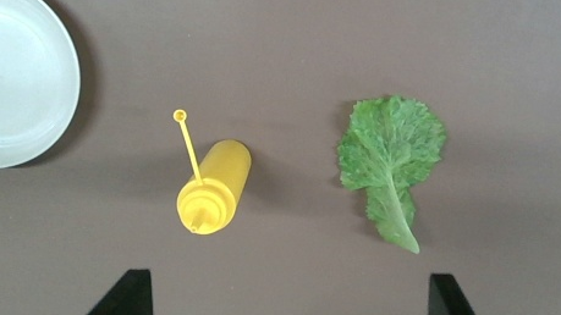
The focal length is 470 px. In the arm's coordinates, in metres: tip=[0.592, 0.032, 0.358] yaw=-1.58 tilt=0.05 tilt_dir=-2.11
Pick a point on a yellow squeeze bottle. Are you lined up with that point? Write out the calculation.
Yellow squeeze bottle: at (207, 202)
Going straight down, the gripper lands at: (297, 119)
Error right in the picture: about -0.071 m
Error up in the picture: about -0.040 m
Picture right, in the arm's axes = (cos(yaw), sin(yaw)) = (cos(-1.58), sin(-1.58)) = (-0.009, -1.000)
Picture up, in the arm's axes = (-sin(yaw), cos(yaw)) = (1.000, -0.009)
Move = error right * picture right + error up * picture up = -0.071 * (-0.009, -1.000) + (-0.040) * (1.000, -0.009) = (-0.039, 0.071) m
New position = tip + move = (0.592, 0.032) + (-0.039, 0.071) = (0.553, 0.103) m
Length of the move = sqrt((-0.039)^2 + 0.071^2) = 0.081 m
Lined up (within 0.02 m)? 0.081 >= 0.02, so no
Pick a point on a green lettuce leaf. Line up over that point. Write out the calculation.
Green lettuce leaf: at (391, 143)
Going straight down, the gripper lands at: (297, 119)
Error right in the picture: about 0.101 m
Error up in the picture: about -0.025 m
Picture right, in the arm's axes = (cos(yaw), sin(yaw)) = (cos(-1.58), sin(-1.58)) = (-0.009, -1.000)
Picture up, in the arm's axes = (-sin(yaw), cos(yaw)) = (1.000, -0.009)
Move = error right * picture right + error up * picture up = 0.101 * (-0.009, -1.000) + (-0.025) * (1.000, -0.009) = (-0.026, -0.101) m
New position = tip + move = (0.592, 0.032) + (-0.026, -0.101) = (0.566, -0.069) m
Length of the move = sqrt((-0.026)^2 + (-0.101)^2) = 0.104 m
Lined up before moving (within 0.02 m)? 0.104 >= 0.02, so no
